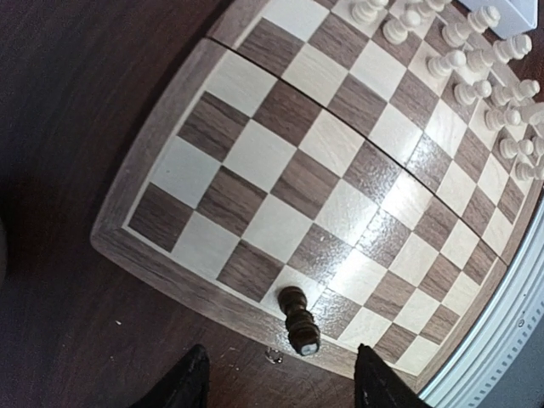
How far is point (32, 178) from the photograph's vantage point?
0.160 metres

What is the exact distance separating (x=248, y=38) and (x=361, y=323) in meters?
0.193

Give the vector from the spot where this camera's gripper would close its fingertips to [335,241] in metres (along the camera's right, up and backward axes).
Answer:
(0.032, 0.036, -0.075)

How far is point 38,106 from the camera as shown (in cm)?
15.3

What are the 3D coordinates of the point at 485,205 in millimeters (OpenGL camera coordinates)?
(156, 6, -178)

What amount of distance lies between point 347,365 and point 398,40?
0.225 m

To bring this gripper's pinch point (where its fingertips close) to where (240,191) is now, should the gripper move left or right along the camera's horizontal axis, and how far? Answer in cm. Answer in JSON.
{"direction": "left", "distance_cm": 2.2}

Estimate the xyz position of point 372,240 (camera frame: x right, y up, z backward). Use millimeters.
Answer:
(58, -18, -171)

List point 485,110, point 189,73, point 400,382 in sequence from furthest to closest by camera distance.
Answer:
point 485,110
point 189,73
point 400,382

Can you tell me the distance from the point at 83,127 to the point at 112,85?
0.035m

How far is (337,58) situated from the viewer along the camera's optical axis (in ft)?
0.495

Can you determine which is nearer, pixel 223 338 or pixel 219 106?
pixel 219 106

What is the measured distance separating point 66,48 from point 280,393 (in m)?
0.326

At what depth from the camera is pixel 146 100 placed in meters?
0.165

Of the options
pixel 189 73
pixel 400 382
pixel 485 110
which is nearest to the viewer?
pixel 400 382

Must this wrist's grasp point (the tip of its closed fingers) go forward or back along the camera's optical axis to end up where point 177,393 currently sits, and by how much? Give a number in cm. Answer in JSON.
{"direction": "back", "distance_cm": 3.0}

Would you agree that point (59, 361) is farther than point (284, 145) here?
Yes

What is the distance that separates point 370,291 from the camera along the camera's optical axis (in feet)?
0.579

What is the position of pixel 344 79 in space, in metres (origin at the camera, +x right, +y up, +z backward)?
(0.038, 0.078, -0.153)

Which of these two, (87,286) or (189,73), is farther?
(87,286)

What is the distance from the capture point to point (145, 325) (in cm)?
18.8

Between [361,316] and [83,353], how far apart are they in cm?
22.8

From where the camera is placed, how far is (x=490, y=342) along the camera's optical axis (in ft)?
0.770

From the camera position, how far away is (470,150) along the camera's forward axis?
0.170 m

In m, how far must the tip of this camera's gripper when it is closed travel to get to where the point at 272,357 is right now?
0.122

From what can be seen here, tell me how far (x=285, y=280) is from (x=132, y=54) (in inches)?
7.15

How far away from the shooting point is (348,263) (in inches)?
6.74
